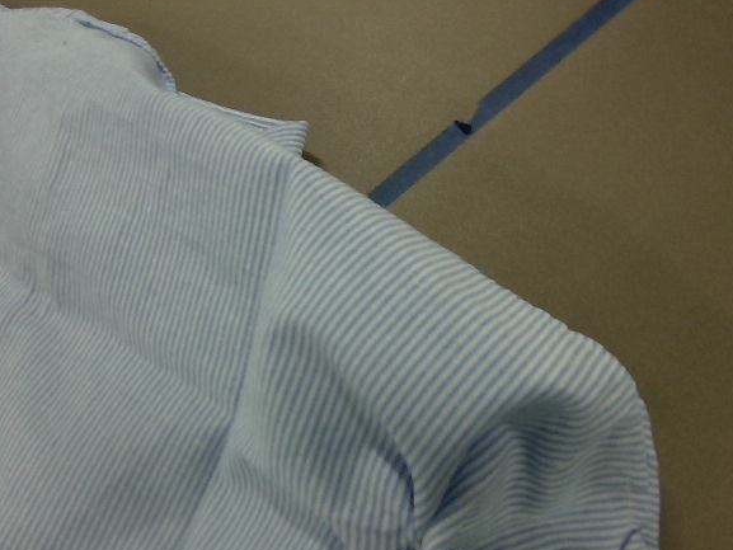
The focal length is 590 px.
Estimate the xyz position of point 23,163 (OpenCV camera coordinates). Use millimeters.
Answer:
(-132, -43, 229)

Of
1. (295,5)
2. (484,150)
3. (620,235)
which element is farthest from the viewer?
(295,5)

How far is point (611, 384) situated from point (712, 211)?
8.2 cm

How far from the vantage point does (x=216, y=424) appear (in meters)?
0.191

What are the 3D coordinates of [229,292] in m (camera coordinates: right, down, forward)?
(-0.045, 0.006, 0.193)

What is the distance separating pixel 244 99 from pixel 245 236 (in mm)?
104

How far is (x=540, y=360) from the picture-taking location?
0.146 metres

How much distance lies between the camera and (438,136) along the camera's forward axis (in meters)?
0.230

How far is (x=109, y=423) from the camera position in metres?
0.197

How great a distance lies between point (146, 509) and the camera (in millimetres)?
189

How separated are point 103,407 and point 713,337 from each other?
0.646 feet

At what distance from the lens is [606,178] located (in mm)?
204

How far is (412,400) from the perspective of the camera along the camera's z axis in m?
0.148

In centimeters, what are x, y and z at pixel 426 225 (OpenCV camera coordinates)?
(2.2, -1.8, 21.5)

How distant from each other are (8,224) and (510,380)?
20.3 cm

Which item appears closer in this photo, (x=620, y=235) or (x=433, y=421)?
(x=433, y=421)

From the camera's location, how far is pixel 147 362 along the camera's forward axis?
0.668 feet

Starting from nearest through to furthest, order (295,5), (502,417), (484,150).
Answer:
(502,417), (484,150), (295,5)

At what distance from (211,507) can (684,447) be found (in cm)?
14.3

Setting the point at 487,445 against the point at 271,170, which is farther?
the point at 271,170

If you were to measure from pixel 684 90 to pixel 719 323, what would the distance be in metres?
0.089

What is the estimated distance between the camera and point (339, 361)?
15.5 cm

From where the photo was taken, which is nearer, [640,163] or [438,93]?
[640,163]
